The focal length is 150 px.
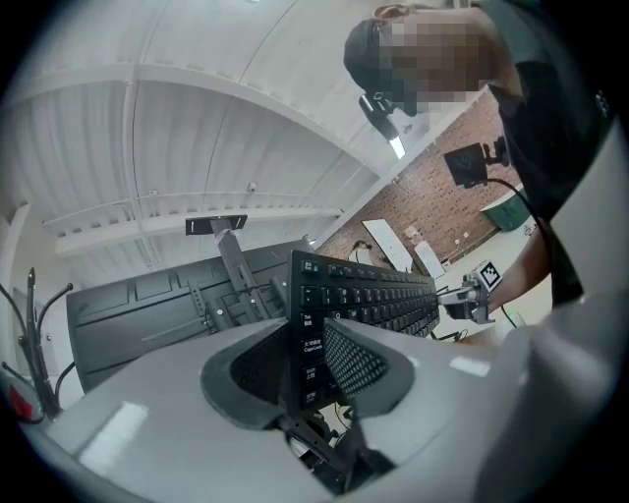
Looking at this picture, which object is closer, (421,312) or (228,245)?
(421,312)

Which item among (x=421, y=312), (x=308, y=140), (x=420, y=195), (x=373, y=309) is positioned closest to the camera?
(x=373, y=309)

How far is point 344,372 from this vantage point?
8.5cm

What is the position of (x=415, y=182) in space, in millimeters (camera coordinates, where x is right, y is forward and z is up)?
(2564, 3075, 1706)

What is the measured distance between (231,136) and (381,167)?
3.44 meters

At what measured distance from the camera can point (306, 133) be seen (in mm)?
1536

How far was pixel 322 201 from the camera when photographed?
3.38m

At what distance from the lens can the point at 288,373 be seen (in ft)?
0.32

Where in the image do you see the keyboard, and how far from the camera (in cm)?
(363, 301), 14.0 cm

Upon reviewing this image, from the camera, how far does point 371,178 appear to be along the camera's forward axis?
3513mm

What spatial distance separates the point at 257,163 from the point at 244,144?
31.3 centimetres

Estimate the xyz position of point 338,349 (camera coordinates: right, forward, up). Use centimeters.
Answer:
(1.9, 9.7, -7.3)

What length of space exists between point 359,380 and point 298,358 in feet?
0.17

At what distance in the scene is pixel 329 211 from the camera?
3870mm

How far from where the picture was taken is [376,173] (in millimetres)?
3326

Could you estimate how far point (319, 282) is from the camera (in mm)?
125

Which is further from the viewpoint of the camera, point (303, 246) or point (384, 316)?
point (303, 246)

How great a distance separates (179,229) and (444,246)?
4.96 meters
